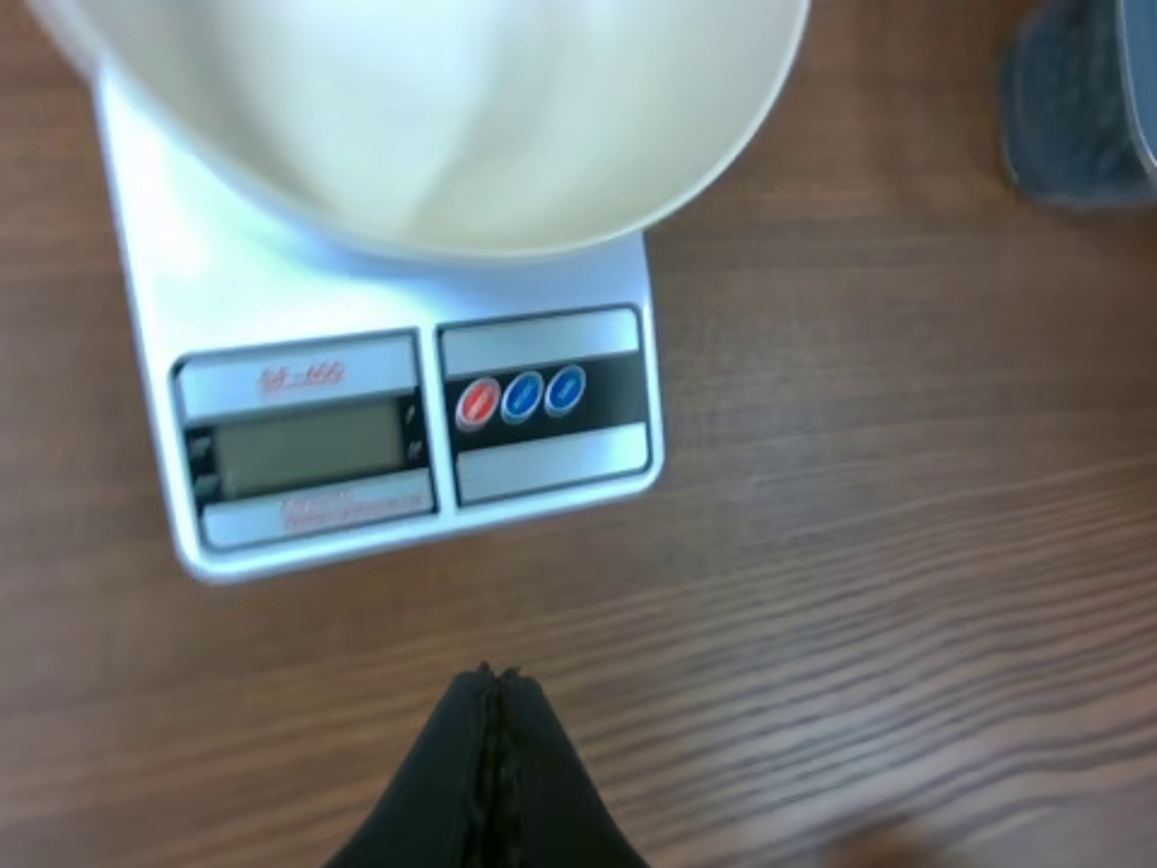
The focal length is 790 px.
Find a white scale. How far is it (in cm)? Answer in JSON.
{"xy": [398, 406], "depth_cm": 22.7}
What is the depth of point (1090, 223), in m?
0.350
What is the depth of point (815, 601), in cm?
30.0
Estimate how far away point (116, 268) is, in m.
0.222
